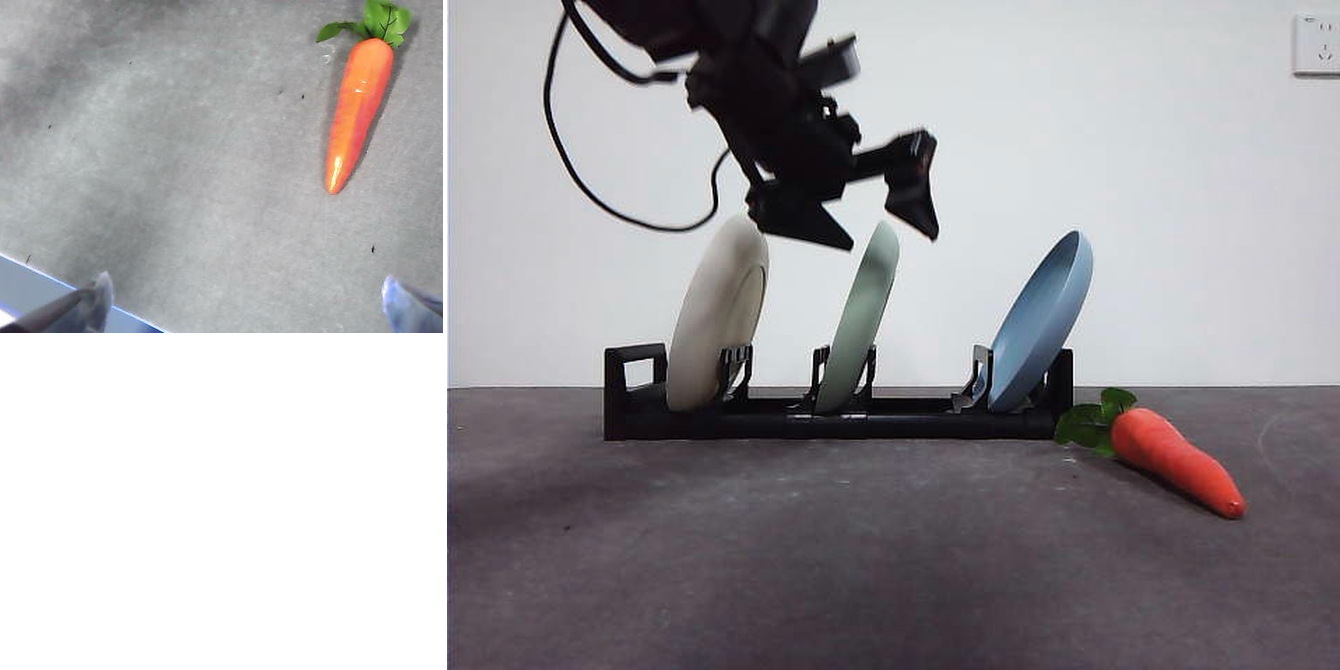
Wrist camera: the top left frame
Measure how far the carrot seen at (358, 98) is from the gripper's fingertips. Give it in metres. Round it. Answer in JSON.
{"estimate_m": 0.26}
